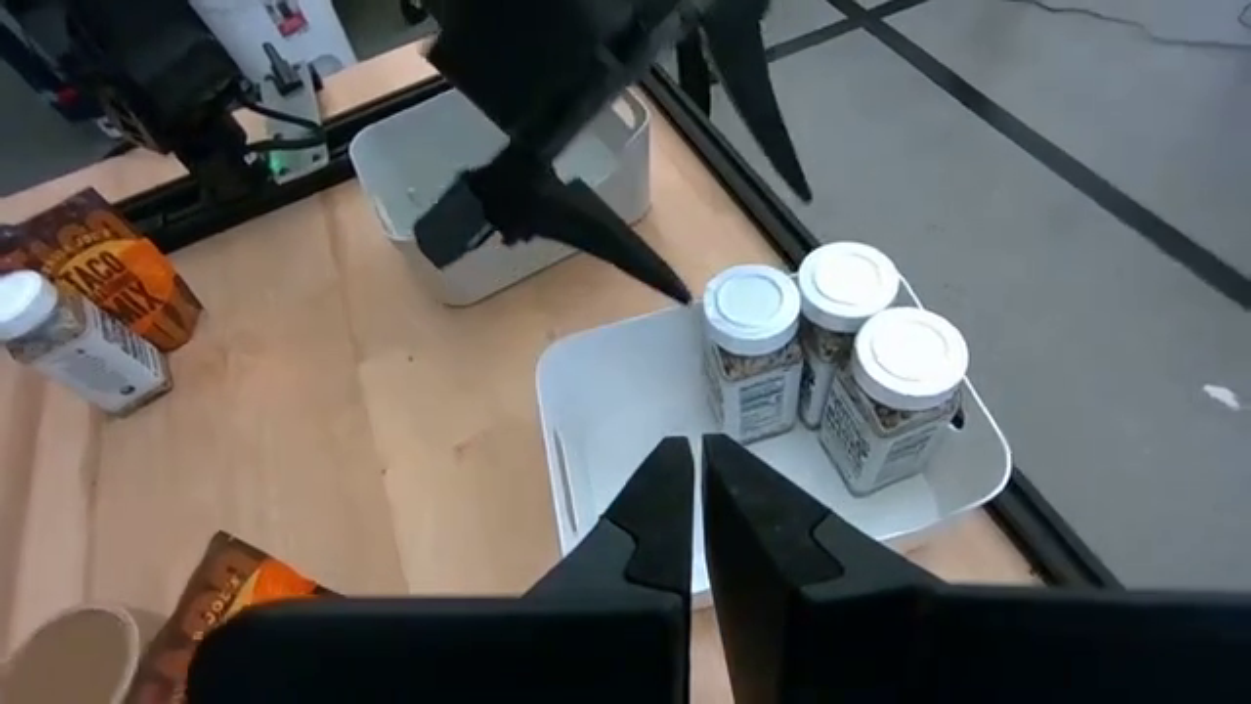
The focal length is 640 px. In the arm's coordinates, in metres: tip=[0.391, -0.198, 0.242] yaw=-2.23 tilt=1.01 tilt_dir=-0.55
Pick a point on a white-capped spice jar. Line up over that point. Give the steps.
White-capped spice jar: pixel (892, 403)
Where the gripper would land: (739, 697)
Error right in the image ≈ 0.075 m
Error up in the image ≈ 0.091 m
Image right, in the arm's axes = (cos(yaw), sin(yaw)) = (cos(-2.23), sin(-2.23)) = (-0.612, -0.790)
Image up, in the arm's axes = (-sin(yaw), cos(yaw)) = (0.790, -0.612)
Move = error right × image right + error up × image up = 0.075 × (-0.612, -0.790) + 0.091 × (0.790, -0.612) = (0.026, -0.115) m
New position = tip + move = (0.391, -0.198) + (0.026, -0.115) = (0.417, -0.313) m
Length of the move = √(0.026² + (-0.115)²) = 0.118 m
Lined up to begin with (within 0.02 m)? 0.118 ≥ 0.02, so no
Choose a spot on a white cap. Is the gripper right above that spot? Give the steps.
White cap: pixel (909, 360)
Where the gripper would land: (739, 697)
Error right in the image ≈ 0.084 m
Error up in the image ≈ 0.104 m
Image right, in the arm's axes = (cos(yaw), sin(yaw)) = (cos(-2.23), sin(-2.23)) = (-0.612, -0.790)
Image up, in the arm's axes = (-sin(yaw), cos(yaw)) = (0.790, -0.612)
Move = error right × image right + error up × image up = 0.084 × (-0.612, -0.790) + 0.104 × (0.790, -0.612) = (0.031, -0.130) m
New position = tip + move = (0.391, -0.198) + (0.031, -0.130) = (0.422, -0.328) m
Length of the move = √(0.031² + (-0.130)²) = 0.134 m
Lined up (within 0.02 m)? 0.134 ≥ 0.02, so no
